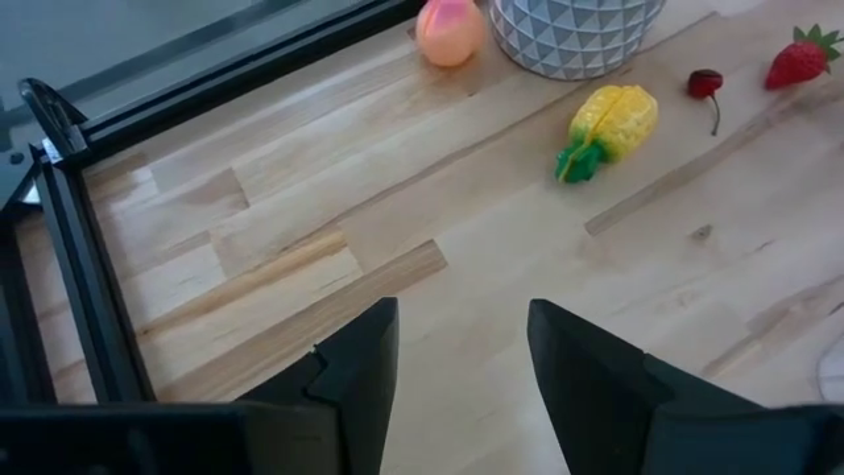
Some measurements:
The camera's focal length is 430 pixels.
(1) right of the claw: the white faceted plant pot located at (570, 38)?
A: No
B: Yes
Solution: B
(2) Measure the sideways offset of the yellow pineapple from the jaws.
A: 11.3 centimeters left
B: 11.3 centimeters right
Solution: B
(3) What's the remaining forward stroke to the yellow pineapple?
A: 40.3 centimeters
B: 19.4 centimeters
C: 83.6 centimeters
Solution: B
